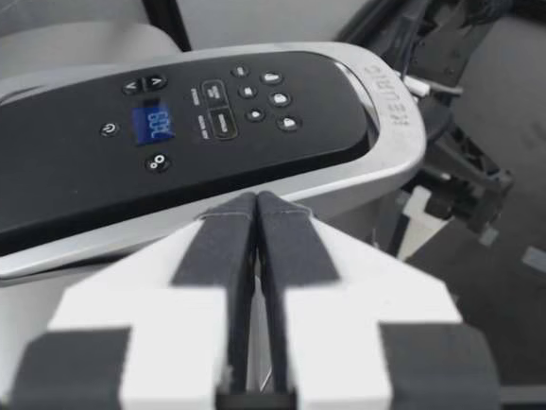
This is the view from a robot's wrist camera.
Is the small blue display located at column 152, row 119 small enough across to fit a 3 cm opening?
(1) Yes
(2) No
1
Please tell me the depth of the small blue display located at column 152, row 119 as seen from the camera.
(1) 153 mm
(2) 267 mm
2
